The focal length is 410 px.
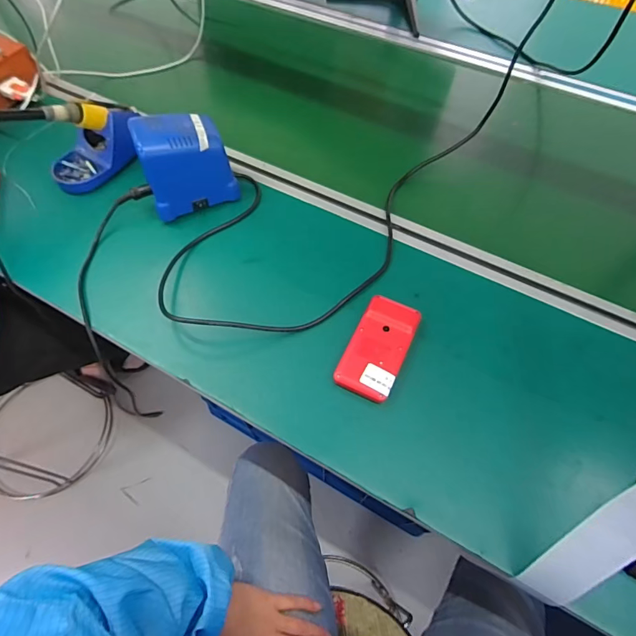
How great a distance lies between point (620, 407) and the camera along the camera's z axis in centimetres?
44.5

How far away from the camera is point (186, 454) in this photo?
1112mm

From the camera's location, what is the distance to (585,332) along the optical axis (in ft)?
1.601

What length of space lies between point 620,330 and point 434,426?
0.262 meters

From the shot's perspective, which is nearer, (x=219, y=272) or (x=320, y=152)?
(x=219, y=272)

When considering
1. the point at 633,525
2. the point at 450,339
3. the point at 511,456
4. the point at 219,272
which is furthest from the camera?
the point at 219,272

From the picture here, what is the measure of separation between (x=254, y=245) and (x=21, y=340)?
21.05 inches

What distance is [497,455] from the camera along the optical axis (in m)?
0.434

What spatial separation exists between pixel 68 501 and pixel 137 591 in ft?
3.098

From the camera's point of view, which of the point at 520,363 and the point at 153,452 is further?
the point at 153,452

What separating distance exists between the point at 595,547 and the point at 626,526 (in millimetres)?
37

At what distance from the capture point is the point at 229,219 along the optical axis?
57.9cm

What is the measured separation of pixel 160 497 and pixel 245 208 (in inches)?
34.06

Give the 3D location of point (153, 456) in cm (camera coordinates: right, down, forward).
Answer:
(-44.7, 37.7, 111.9)

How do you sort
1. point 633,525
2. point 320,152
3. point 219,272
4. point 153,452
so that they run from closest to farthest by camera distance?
point 633,525 < point 219,272 < point 320,152 < point 153,452

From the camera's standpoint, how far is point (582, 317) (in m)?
0.500

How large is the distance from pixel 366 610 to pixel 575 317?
0.491m

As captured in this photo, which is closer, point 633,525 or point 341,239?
point 633,525

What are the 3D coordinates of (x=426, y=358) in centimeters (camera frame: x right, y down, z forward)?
(12.4, 4.7, 46.9)

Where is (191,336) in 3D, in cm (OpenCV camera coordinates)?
(-15.4, 2.2, 50.1)

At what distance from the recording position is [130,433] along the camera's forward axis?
3.726 ft

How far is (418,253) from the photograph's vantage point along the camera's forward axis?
54.4 centimetres

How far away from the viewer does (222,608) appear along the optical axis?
419 millimetres
